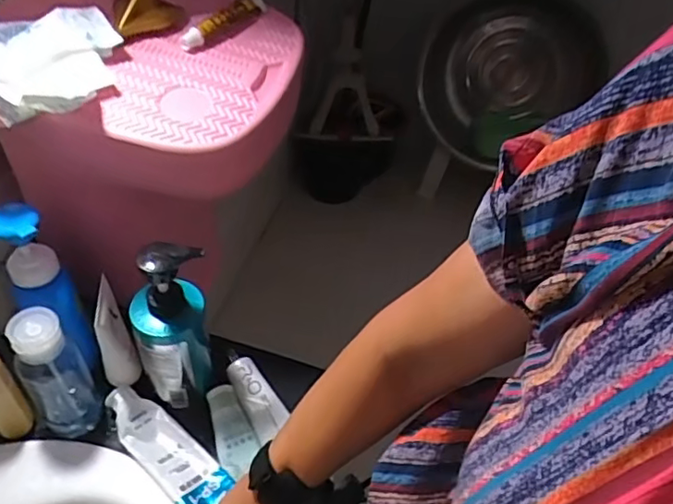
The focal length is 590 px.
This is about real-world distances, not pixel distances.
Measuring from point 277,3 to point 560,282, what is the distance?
1439 millimetres

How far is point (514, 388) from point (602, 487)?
9.3 centimetres

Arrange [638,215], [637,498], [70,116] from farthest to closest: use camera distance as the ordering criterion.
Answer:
[70,116] > [638,215] > [637,498]

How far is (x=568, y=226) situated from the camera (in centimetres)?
27.8

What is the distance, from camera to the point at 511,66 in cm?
219.5

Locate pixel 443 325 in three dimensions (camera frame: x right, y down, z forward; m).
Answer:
(0.068, 0.047, 0.377)

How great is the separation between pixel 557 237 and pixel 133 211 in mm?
497

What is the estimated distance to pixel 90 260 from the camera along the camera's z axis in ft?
2.432

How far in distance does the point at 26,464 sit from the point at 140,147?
0.343m

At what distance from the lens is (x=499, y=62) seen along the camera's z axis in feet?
6.970

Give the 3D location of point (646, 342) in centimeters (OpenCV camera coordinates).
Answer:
(11.8, 3.5, 22.6)

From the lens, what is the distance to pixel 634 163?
9.73 inches

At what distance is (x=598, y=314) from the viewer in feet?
0.825

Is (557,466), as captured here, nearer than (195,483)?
Yes

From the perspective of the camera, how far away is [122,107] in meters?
0.545

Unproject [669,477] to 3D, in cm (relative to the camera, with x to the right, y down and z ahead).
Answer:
(11.6, 7.9, 20.7)

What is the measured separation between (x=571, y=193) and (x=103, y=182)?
0.479m

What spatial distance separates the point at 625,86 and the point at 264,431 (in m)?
0.520

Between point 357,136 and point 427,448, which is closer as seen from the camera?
point 427,448

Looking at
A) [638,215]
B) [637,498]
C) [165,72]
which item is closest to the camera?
[637,498]

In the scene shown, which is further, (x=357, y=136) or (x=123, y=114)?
(x=357, y=136)

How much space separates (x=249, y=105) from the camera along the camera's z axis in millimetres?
577

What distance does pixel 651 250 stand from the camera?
22.1 centimetres
